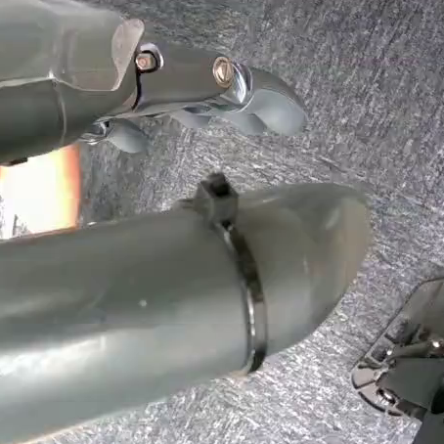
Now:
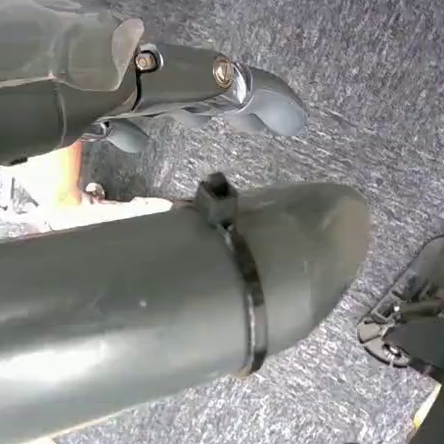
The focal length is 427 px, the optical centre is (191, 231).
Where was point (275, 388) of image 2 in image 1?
[269, 436]
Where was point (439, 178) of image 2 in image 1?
[428, 223]
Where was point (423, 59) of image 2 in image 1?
[408, 110]
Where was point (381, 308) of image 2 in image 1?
[375, 352]
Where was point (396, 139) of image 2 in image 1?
[385, 185]
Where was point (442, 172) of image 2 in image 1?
[430, 217]
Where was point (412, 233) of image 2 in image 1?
[403, 276]
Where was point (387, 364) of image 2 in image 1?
[383, 411]
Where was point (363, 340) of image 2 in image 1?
[357, 386]
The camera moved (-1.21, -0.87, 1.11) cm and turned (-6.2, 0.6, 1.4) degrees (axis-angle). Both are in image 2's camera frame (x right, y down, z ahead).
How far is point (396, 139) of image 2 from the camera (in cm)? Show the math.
Match in image 1: (385, 185)
Lens distortion: small
Corrected for the turn = (385, 185) rotated by (6.2, -0.6, -1.4) degrees = (381, 133)
Disparity in x = 381 − 396 = -15 px
Pixels from centre = 381 − 191 = 190 px
Depth = (focal length × move right − pixels from centre × move ahead) ÷ disparity = (427 × (-1.21) − 190 × 1.11) ÷ (-15) = (-516.67 − 210.9) ÷ (-15) = -727.57 ÷ (-15) = 48.5 cm
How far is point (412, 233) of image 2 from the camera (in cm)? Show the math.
Match in image 1: (403, 276)
Lens distortion: small
Corrected for the turn = (403, 276) rotated by (6.2, -0.6, -1.4) degrees = (397, 224)
Disparity in x = 397 − 412 = -15 px
Pixels from centre = 397 − 191 = 206 px
Depth = (focal length × move right − pixels from centre × move ahead) ÷ disparity = (427 × (-1.21) − 206 × 1.11) ÷ (-15) = (-516.67 − 228.66) ÷ (-15) = -745.33 ÷ (-15) = 49.7 cm
